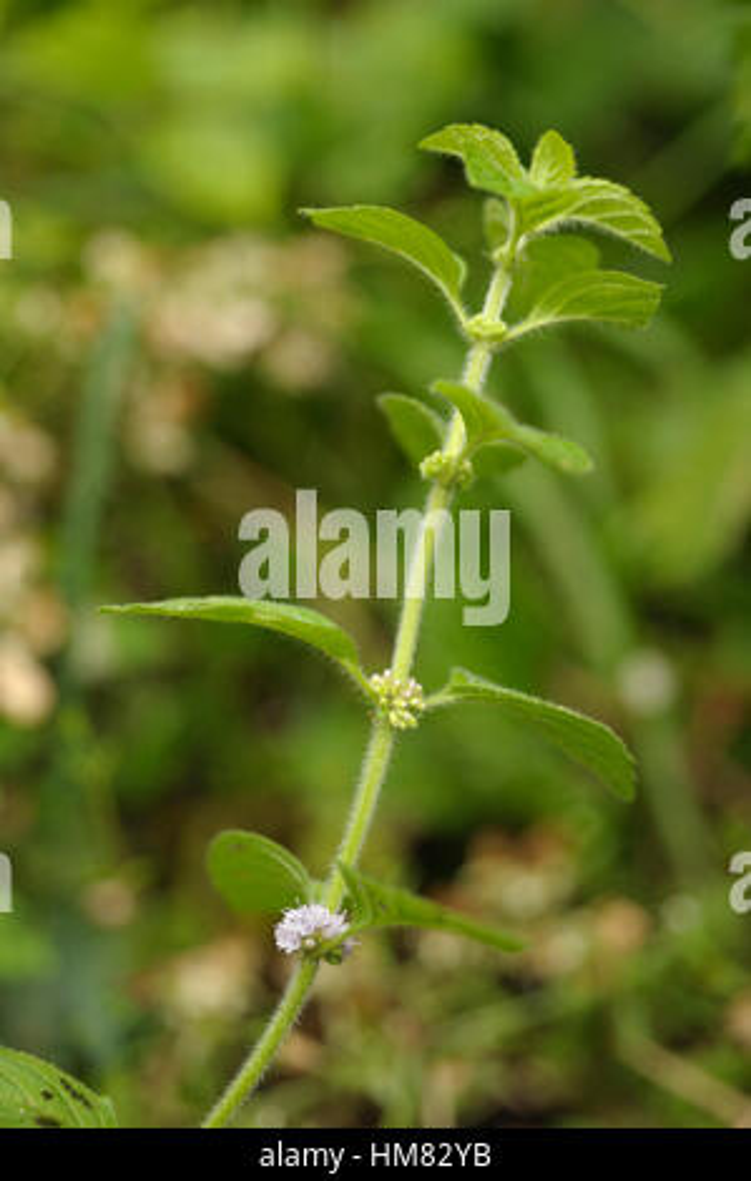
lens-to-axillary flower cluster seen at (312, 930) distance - 0.294m
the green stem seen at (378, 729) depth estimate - 0.305m
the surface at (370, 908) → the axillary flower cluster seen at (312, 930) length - 0.012m
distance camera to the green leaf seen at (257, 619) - 0.284m
